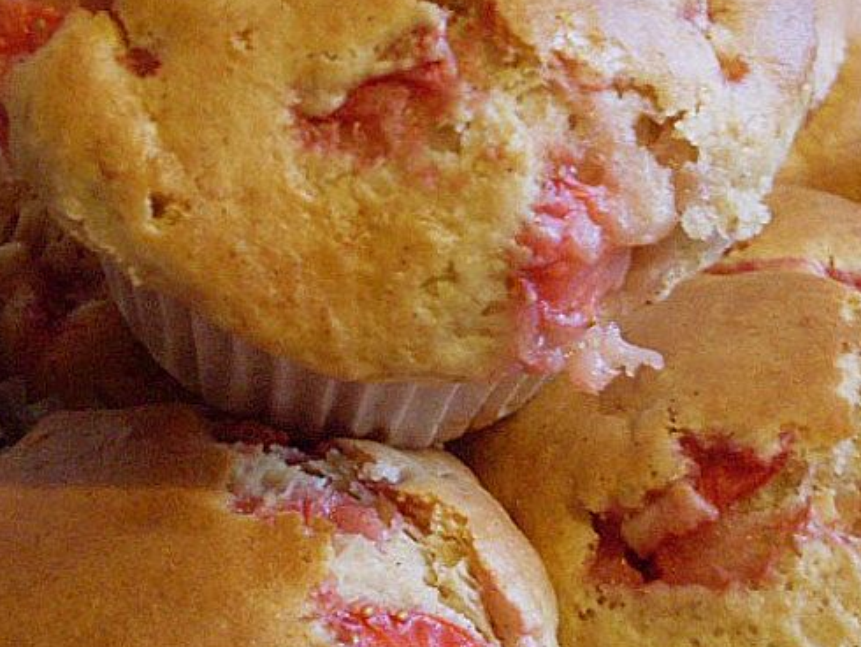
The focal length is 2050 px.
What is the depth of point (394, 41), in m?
0.203
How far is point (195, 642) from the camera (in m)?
0.213
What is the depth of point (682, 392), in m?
0.248
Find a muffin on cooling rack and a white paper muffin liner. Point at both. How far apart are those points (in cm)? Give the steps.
Muffin on cooling rack: pixel (842, 537), depth: about 23.7 cm
White paper muffin liner: pixel (304, 387), depth: about 22.8 cm
Offset in the image plane: about 6.4 cm
Depth offset = 23.7 - 22.8 = 0.9 cm
Straight-line distance = sqrt(offset in the image plane^2 + depth offset^2) = sqrt(6.4^2 + 0.9^2) = 6.5 cm
